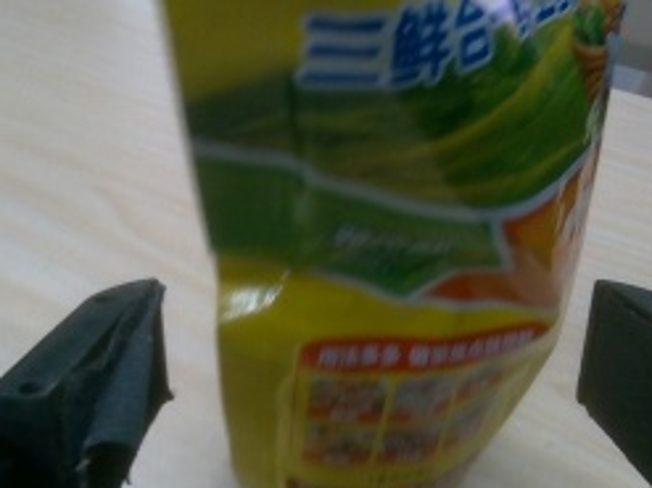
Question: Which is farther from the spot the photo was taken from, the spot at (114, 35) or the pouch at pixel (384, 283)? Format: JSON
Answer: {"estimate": "spot at (114, 35)"}

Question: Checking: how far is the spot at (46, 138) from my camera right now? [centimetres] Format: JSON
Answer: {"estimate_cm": 32.2}

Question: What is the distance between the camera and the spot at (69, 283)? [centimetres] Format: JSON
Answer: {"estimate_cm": 23.7}

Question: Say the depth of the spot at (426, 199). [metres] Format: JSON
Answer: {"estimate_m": 0.089}

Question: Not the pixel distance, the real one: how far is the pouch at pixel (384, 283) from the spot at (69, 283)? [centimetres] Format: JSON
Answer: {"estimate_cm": 18.2}

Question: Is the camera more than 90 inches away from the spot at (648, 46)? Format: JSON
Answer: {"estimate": false}

